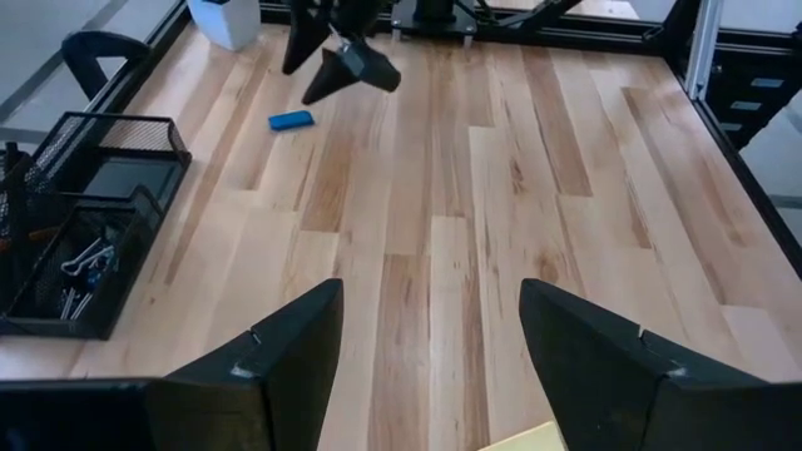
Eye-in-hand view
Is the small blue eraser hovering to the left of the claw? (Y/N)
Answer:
Y.
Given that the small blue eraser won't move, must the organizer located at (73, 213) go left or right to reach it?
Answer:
Right.
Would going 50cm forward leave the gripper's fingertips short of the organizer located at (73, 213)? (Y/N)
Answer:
N.
